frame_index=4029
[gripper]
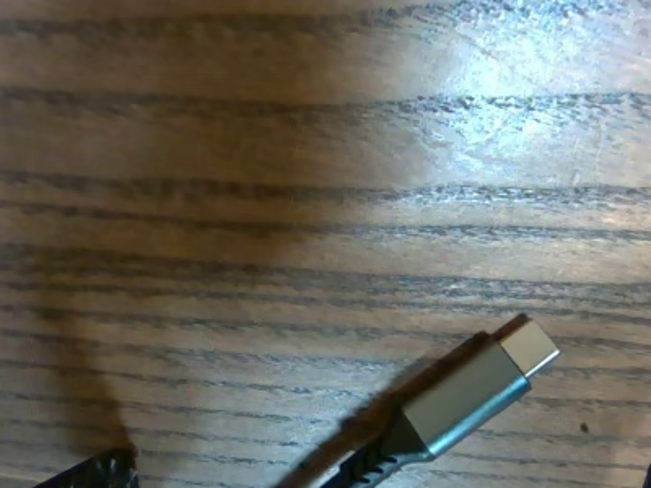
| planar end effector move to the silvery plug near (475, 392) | right 1.5 cm; up 1.4 cm |
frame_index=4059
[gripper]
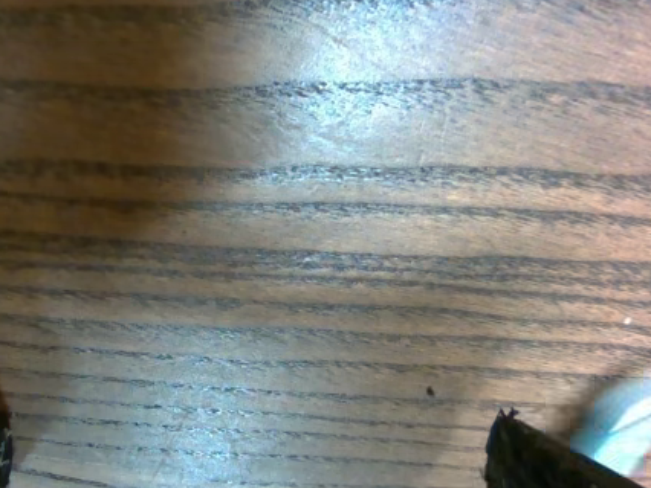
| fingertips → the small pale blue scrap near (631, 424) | 9.1 cm |
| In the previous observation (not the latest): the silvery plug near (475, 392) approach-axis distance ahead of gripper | 0.7 cm |
